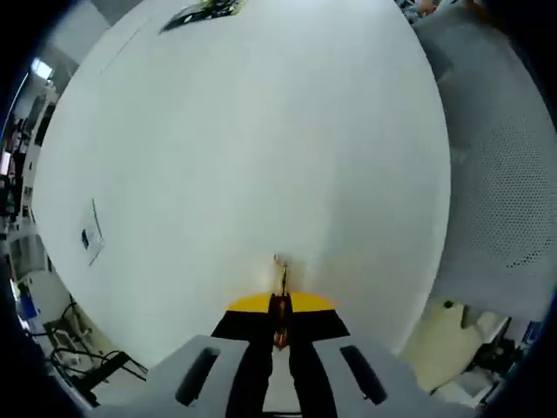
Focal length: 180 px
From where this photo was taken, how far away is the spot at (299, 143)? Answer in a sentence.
The depth at the spot at (299, 143) is 131 millimetres.
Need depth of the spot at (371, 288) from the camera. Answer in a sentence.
The range from the camera to the spot at (371, 288) is 123 millimetres.
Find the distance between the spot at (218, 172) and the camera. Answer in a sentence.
The spot at (218, 172) sits 132 millimetres from the camera.
